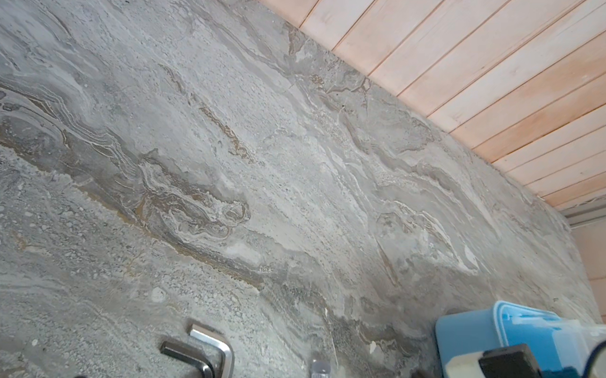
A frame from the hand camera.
1. farther from camera: the surface at column 500, row 312 than the surface at column 396, row 110? Reply YES or NO.
NO.
2. what depth is the surface at column 514, row 82 at
[inches] Tell me briefly.
Depth: 23.2 inches.
3. Which object has the greater depth, the surface at column 400, row 173 or the surface at column 537, row 264? Tell me briefly.
The farther one is the surface at column 537, row 264.
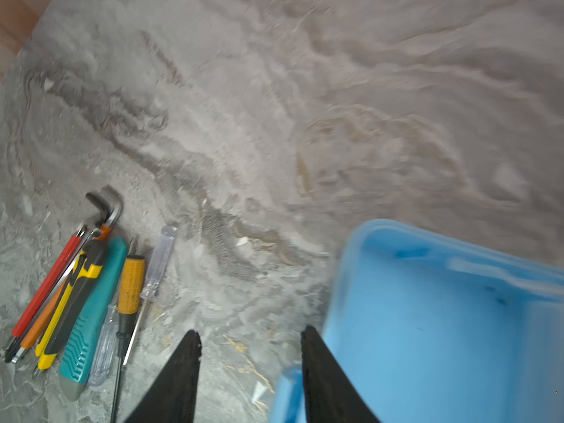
4. farther from camera: the surface at column 282, row 106 than the surface at column 278, row 303? Reply YES or NO.
YES.
5. what depth is the surface at column 102, row 153 at
[inches] Tell me briefly.
Depth: 11.1 inches.
6. Which object has the greater depth, the surface at column 174, row 386 or the surface at column 470, row 129? Tell me briefly.
The farther one is the surface at column 470, row 129.
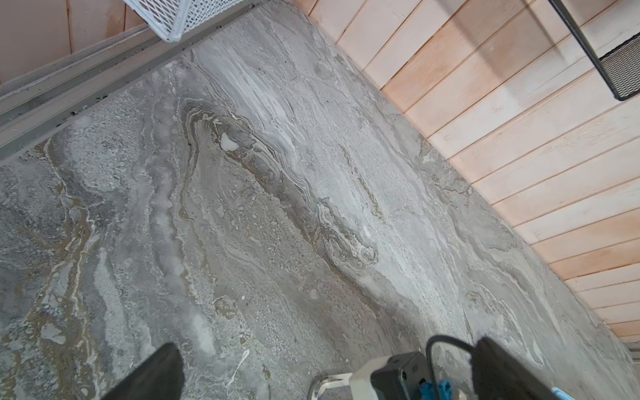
7. farther from camera: the surface at column 440, row 104 than the surface at column 61, row 24? Reply YES or NO.
YES.
8. what depth is the surface at column 502, row 183 at
[inches] Tell me briefly.
Depth: 24.3 inches.
9. Which object has the greater depth, the surface at column 27, row 177 or the surface at column 146, row 101? Tell me briefly.
The farther one is the surface at column 146, row 101.
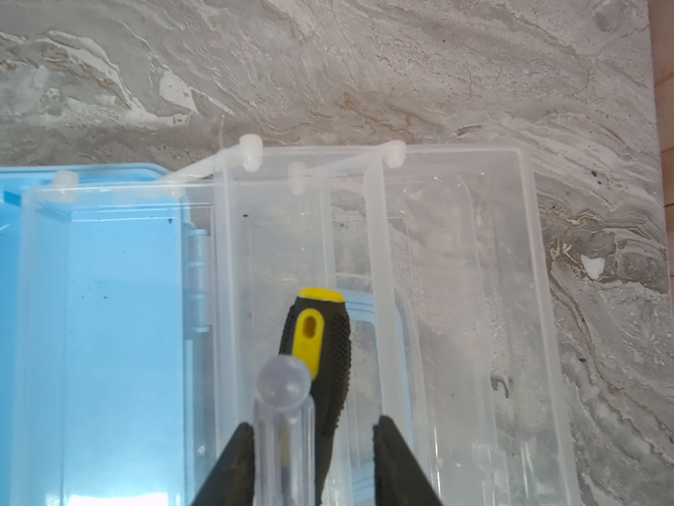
10. what depth is the surface at column 563, row 177 at
[inches] Tell me briefly.
Depth: 11.7 inches.
